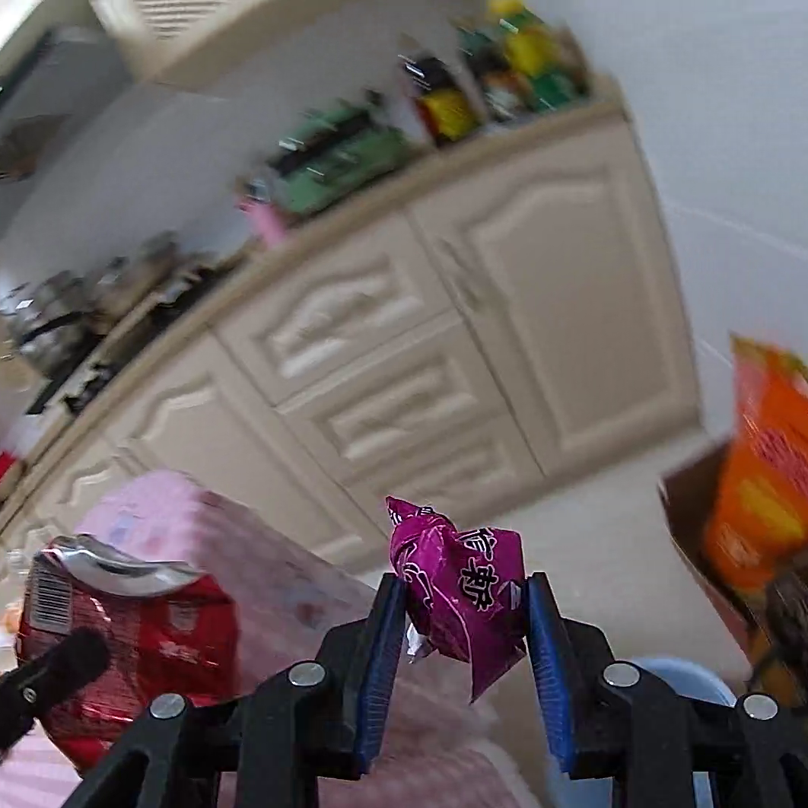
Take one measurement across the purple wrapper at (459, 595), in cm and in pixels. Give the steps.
Actual size ≈ 2.9 cm
Opposite edges: (407, 599), (521, 591)
Size in the image = √((521 − 407)² + (599 − 591)²) = 114 px
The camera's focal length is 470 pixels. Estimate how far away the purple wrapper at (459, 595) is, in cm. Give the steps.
Distance = focal length × actual size ÷ size in the image = 470 × 2.9 ÷ 114 = 12.0 cm
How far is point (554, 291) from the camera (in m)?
0.801
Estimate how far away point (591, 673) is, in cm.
8.2
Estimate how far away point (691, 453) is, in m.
1.031
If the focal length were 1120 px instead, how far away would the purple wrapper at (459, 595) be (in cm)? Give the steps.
Distance = focal length × actual size ÷ size in the image = 1120 × 2.9 ÷ 114 = 28.5 cm
